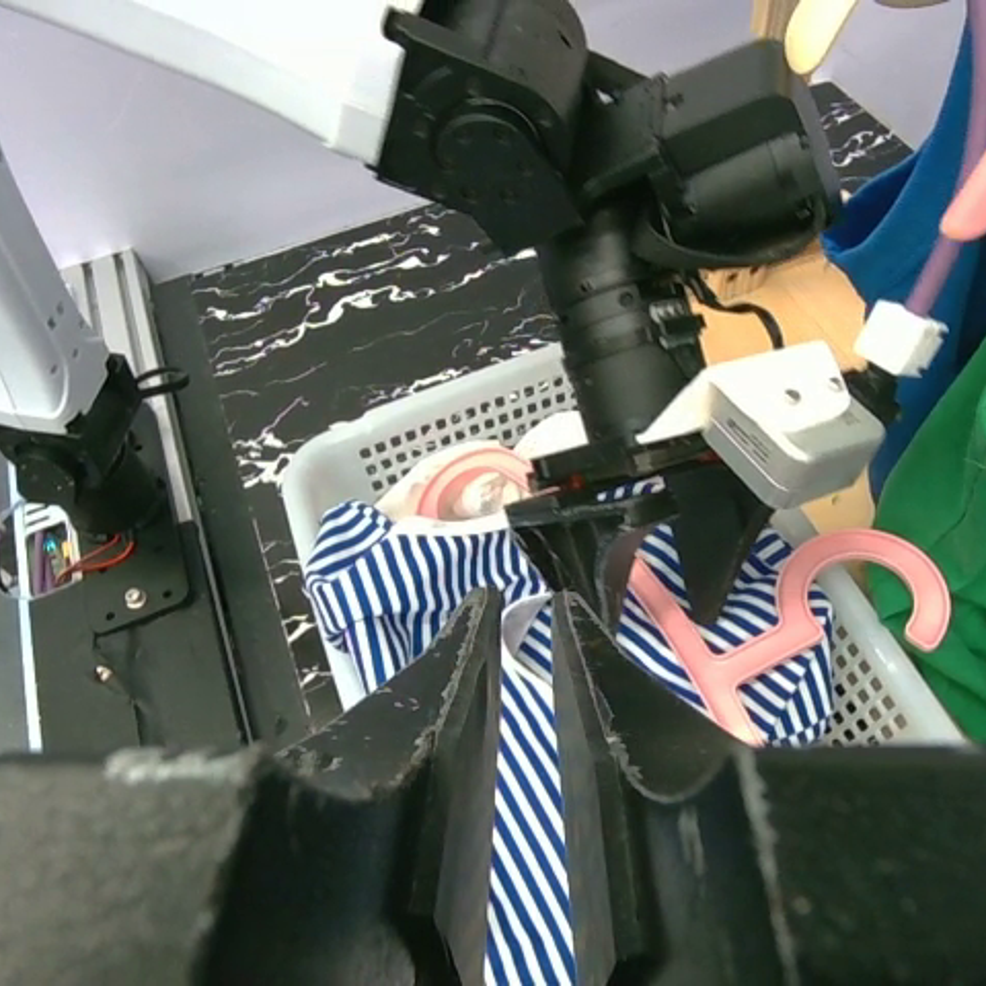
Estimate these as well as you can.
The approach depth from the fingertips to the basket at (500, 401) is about 30.9 cm.
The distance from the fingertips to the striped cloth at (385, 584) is 25.9 cm.
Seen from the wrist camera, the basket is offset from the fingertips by 1.5 cm to the left.
